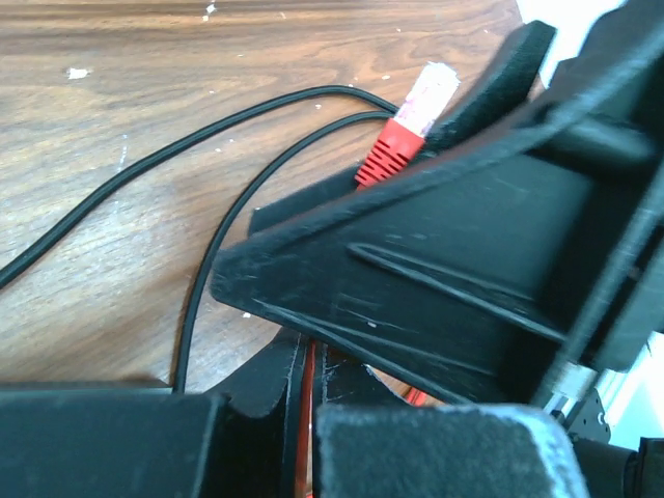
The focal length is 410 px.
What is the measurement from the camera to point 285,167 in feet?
0.914

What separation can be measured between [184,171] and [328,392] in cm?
19.8

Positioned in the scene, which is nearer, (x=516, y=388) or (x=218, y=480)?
(x=218, y=480)

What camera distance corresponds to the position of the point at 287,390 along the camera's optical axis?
0.078m

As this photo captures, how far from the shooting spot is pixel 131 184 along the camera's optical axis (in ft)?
0.721

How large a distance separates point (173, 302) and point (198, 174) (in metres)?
0.077

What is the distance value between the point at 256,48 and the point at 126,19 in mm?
81

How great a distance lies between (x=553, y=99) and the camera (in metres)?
0.078

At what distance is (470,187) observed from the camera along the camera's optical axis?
0.086 meters

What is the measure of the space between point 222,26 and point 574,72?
0.247 m

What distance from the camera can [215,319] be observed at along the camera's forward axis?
0.781 ft

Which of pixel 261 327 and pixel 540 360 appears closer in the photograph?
pixel 540 360

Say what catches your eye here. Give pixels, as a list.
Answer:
- red cable (387, 154)

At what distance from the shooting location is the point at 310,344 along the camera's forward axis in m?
0.107

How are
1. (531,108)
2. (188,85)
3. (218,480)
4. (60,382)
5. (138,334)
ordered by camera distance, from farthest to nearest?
(188,85) → (138,334) → (60,382) → (531,108) → (218,480)

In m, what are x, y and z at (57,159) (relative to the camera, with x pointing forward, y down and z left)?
(0.201, -0.047, 0.141)

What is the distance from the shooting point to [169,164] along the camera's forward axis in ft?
0.765

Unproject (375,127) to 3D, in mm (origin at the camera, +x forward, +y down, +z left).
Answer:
(333, -103, -30)
